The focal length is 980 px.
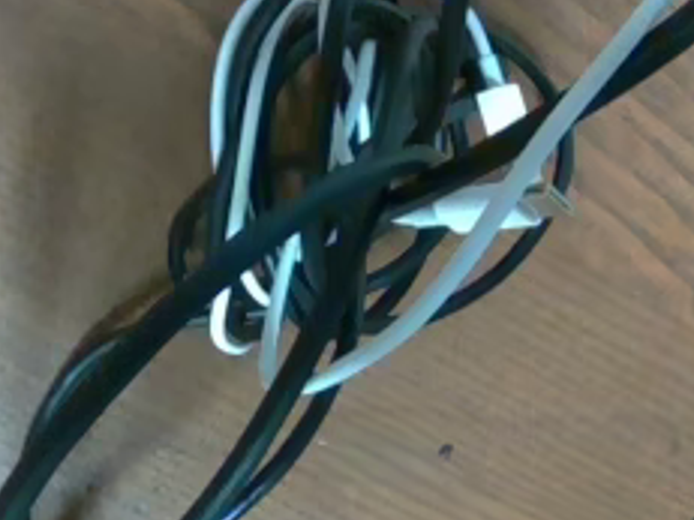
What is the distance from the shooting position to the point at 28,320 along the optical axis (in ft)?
0.811

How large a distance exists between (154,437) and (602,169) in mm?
157

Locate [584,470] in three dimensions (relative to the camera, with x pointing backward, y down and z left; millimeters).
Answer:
(-303, 64, -71)

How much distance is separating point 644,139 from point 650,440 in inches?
3.67

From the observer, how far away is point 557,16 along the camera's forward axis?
0.996 ft

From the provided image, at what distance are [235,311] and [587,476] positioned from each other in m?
0.130

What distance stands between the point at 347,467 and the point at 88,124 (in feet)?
0.389

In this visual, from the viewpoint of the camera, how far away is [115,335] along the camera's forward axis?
253 mm

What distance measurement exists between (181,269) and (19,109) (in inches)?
2.34

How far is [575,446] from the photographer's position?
0.992 feet

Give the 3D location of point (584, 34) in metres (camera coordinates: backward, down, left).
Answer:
(-0.307, -0.069, -0.072)

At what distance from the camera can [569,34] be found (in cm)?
30.5

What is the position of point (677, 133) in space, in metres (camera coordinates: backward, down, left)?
(-0.317, -0.040, -0.103)

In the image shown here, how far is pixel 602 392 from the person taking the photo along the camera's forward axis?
0.306m

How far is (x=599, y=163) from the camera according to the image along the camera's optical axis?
30.8 centimetres

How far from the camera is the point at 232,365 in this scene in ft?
0.873

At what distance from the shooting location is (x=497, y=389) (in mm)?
294
